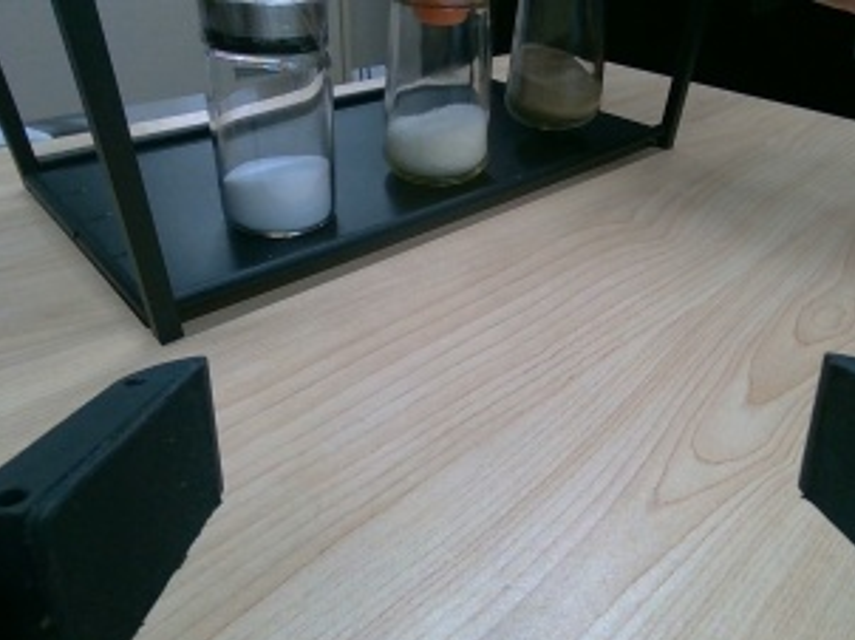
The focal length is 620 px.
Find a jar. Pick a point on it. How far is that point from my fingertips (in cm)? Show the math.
Where the fingertips would meet: pixel (494, 381), depth ≈ 11.4 cm
Jar: pixel (264, 35), depth ≈ 26.0 cm
Ahead = object depth − fingertip depth = 26.0 − 11.4 = 14.6 cm
Right of the fingertips ≈ -8.5 cm
Down from the fingertips ≈ -13.7 cm
Straight-line distance = √(ahead² + right² + down²) = √(14.6² + (-8.5)² + (-13.7)²) = 21.8 cm
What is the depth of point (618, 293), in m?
0.307
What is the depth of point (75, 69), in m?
0.187
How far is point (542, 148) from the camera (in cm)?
44.2
